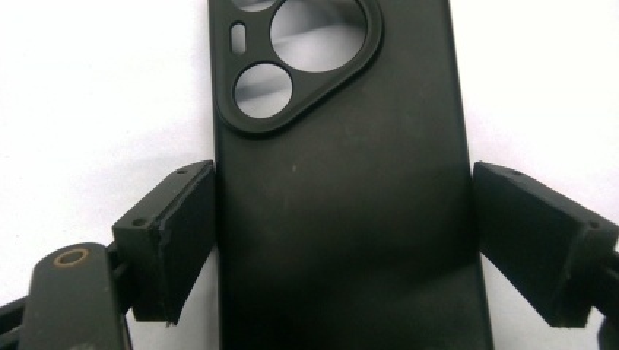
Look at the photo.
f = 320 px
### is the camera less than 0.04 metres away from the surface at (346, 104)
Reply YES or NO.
NO

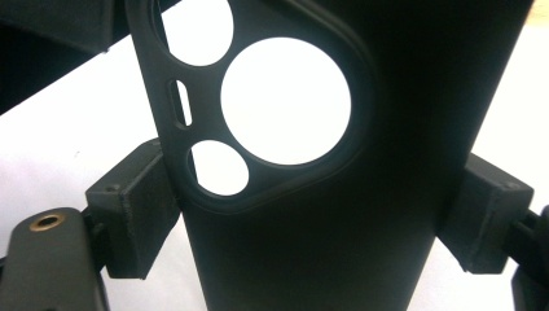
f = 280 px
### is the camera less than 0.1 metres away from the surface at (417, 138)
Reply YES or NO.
YES

